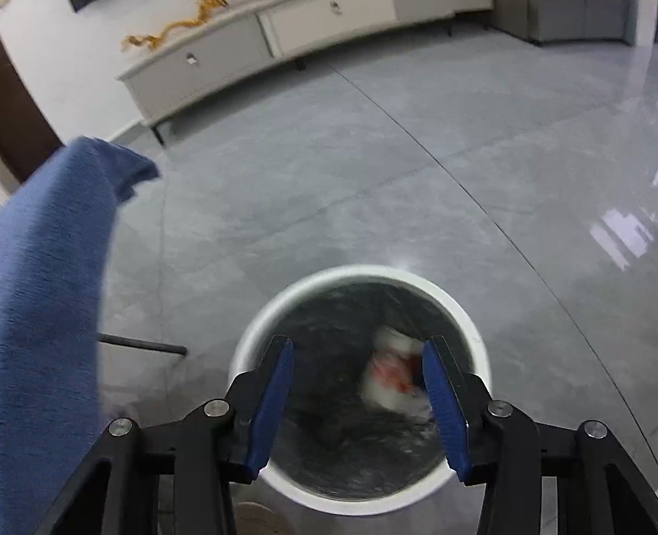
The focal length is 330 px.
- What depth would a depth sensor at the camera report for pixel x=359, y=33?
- ~1214 mm.
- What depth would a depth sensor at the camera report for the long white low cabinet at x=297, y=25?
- ~1120 mm.
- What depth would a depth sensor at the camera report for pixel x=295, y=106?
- ~1147 mm.
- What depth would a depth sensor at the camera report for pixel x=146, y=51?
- ~1107 mm.
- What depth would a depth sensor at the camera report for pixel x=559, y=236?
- ~569 mm.
